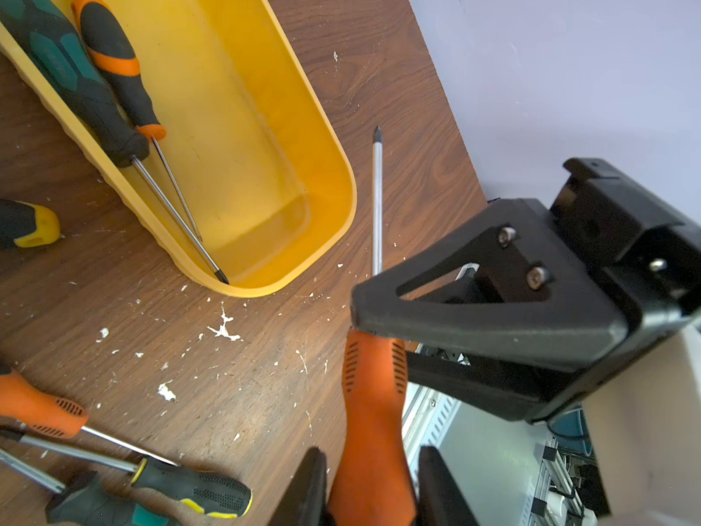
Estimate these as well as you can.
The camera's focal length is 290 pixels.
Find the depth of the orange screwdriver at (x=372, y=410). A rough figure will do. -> 8 centimetres
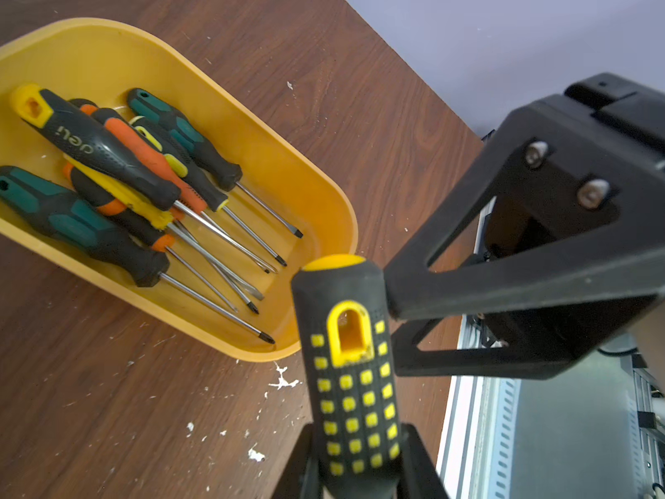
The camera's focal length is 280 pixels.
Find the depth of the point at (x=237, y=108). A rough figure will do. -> 26 centimetres
